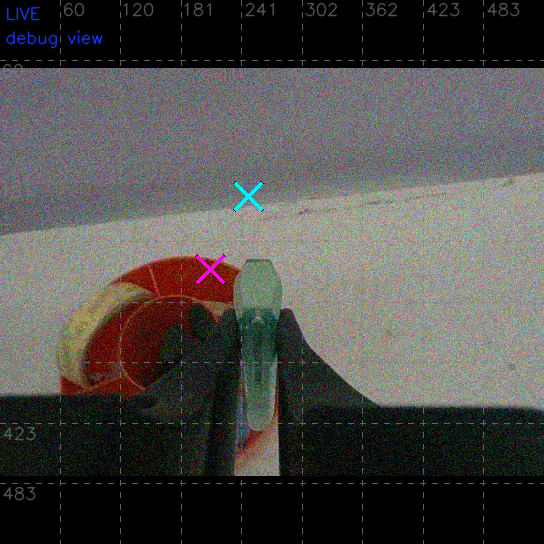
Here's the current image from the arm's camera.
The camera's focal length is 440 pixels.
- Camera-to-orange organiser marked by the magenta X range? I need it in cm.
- 32.2 centimeters
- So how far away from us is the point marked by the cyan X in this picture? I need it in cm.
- 47.0 centimeters
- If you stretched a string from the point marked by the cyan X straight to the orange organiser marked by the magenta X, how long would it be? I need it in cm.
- 16.9 centimeters
